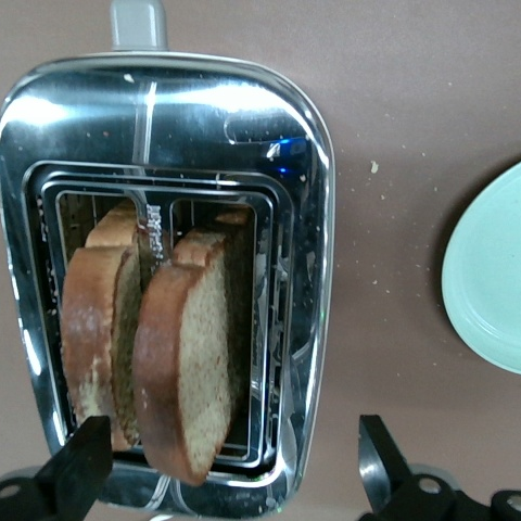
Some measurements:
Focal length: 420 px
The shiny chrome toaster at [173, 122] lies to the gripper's left.
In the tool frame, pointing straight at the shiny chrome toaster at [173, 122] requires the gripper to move up.
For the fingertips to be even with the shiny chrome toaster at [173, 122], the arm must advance 1.1cm.
